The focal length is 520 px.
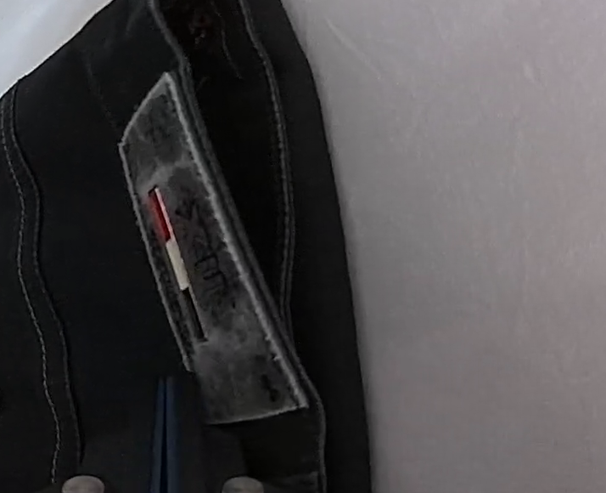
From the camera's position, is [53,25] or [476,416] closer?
[476,416]

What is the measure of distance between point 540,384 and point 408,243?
0.138 ft

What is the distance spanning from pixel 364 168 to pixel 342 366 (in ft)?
0.156

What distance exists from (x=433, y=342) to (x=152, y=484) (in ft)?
0.193

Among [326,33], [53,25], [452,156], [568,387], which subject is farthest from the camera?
[53,25]

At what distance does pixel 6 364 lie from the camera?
6.46 inches

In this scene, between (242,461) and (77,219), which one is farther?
(77,219)

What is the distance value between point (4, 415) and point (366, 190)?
0.147 m

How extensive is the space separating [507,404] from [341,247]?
53 millimetres

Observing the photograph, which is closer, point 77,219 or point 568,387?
point 568,387

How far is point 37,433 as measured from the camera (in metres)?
0.149

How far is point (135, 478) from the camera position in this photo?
79 mm

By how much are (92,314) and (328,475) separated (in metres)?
0.091

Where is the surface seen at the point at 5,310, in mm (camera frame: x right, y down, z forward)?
(-110, 25, 170)

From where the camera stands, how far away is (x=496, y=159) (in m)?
0.108

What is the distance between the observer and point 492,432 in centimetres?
8.7

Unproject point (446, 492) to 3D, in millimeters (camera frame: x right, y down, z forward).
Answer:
(29, 44, 87)

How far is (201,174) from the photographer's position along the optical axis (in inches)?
4.55

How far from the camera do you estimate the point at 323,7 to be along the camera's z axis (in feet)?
0.520

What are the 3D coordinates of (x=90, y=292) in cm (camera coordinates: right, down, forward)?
(-6.6, 1.5, 15.2)

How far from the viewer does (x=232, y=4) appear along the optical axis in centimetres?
14.1

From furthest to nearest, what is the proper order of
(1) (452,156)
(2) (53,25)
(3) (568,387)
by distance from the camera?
(2) (53,25), (1) (452,156), (3) (568,387)

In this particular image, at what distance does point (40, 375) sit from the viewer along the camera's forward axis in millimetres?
156
